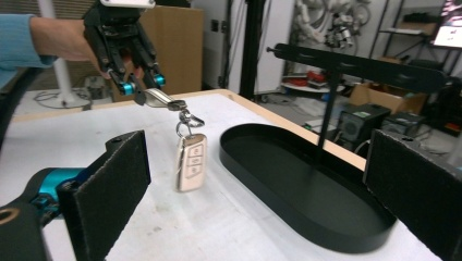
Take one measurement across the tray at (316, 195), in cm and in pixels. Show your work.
True size ≈ 29.1 cm
Opposite edges: (220, 141), (388, 235)
Size in the image = √((388 - 220)² + (235 - 141)²) = 193 px
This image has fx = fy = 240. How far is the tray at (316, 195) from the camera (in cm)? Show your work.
Depth = focal length × true size / size in the image = 240 × 29.1 / 193 = 36.2 cm
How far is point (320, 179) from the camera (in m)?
0.382
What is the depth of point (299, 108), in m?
2.742
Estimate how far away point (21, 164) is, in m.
0.368
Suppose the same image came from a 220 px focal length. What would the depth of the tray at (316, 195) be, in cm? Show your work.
Depth = focal length × true size / size in the image = 220 × 29.1 / 193 = 33.2 cm
